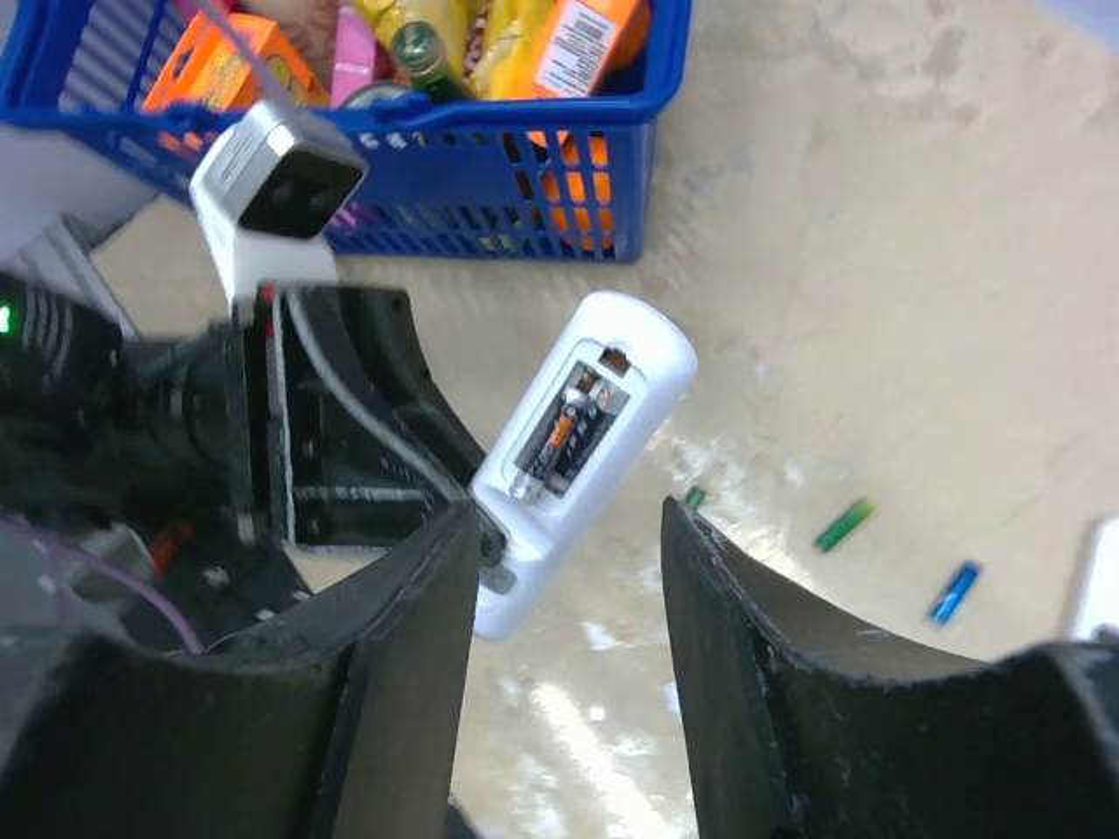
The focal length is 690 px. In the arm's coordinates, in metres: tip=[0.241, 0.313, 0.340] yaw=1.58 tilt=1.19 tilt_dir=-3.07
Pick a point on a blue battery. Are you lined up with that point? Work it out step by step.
Blue battery: at (966, 577)
Where the gripper would land if lowered straight down: (654, 606)
Gap right in the picture ≈ 0.193 m
Gap up in the picture ≈ 0.013 m
Picture right, in the arm's axes = (cos(yaw), sin(yaw)) = (cos(1.58), sin(1.58)) = (-0.009, 1.000)
Picture up, in the arm's axes = (-sin(yaw), cos(yaw)) = (-1.000, -0.009)
Move = gap right × picture right + gap up × picture up = 0.193 × (-0.009, 1.000) + 0.013 × (-1.000, -0.009) = (-0.015, 0.193) m
Target = tip + move = (0.241, 0.313) + (-0.015, 0.193) = (0.226, 0.506) m
Distance to move = √((-0.015)² + 0.193²) = 0.194 m
Lined up (within 0.02 m)? 0.194 ≥ 0.02, so no
